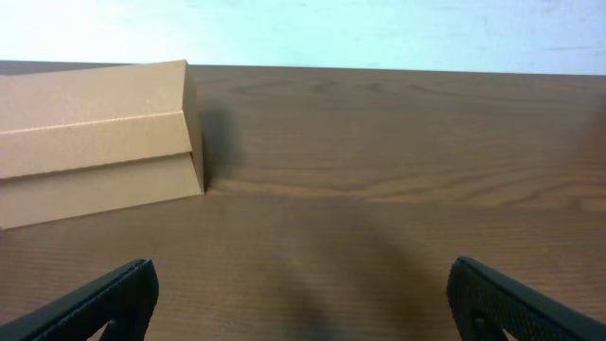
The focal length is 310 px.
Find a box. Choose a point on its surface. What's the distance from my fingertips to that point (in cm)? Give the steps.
Where the fingertips would meet: pixel (299, 281), depth: about 9.5 cm
Box: pixel (101, 132), depth: about 25.4 cm
Ahead = object depth - fingertip depth = 25.4 - 9.5 = 15.9 cm
Right of the fingertips: about -16.5 cm
Down from the fingertips: about -6.6 cm
Total distance = sqrt(ahead^2 + right^2 + down^2) = sqrt(15.9^2 + (-16.5)^2 + (-6.6)^2) = 23.8 cm
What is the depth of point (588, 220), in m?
0.306
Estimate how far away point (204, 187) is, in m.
0.339
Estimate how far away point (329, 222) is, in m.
0.302
